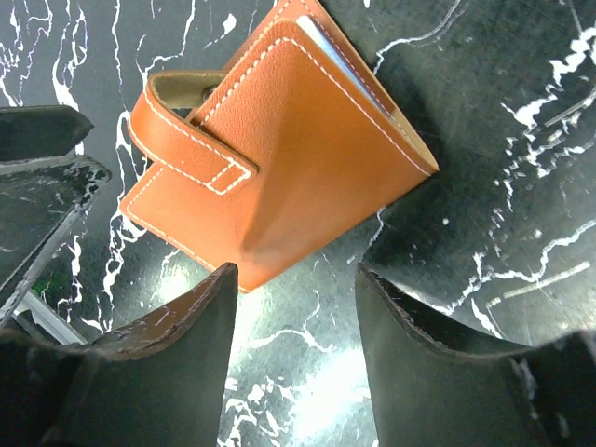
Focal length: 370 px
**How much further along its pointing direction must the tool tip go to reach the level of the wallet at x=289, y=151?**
Around 1.2 centimetres forward.

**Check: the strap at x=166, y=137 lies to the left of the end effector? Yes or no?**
yes

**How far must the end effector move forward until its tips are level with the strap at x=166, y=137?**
0.9 centimetres in the pointing direction.

